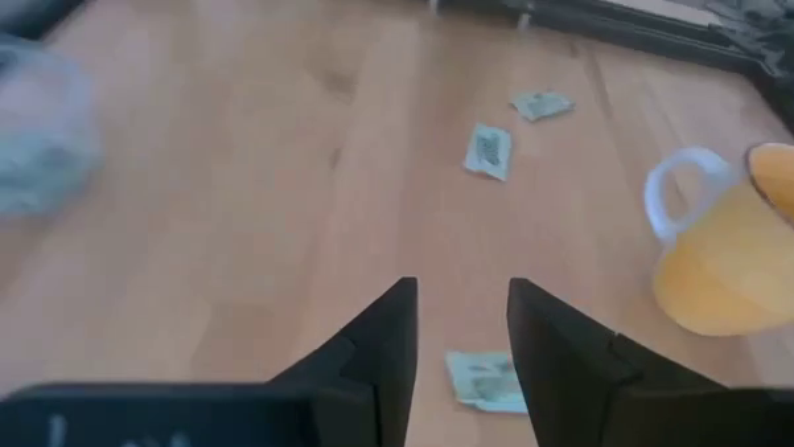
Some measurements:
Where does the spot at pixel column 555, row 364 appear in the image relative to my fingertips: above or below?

below

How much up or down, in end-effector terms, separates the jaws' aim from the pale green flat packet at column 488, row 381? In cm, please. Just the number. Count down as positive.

9.3

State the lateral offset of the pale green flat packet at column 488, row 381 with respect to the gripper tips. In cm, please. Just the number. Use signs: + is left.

-2.3

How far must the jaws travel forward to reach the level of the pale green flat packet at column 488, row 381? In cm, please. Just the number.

8.7

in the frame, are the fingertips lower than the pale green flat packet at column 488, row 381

no

